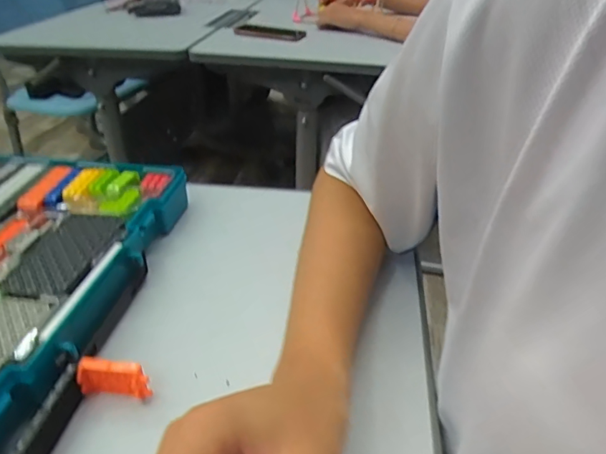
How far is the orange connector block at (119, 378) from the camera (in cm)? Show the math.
Edge pixels: (76, 374), (149, 381)
Actual span: about 4.6 cm
Span in pixels = sqrt((149 - 76)^2 + (381 - 374)^2) = 73 px
Focal length: about 480 px
Distance = focal length * actual span / span in pixels = 480 * 4.6 / 73 = 30.2 cm
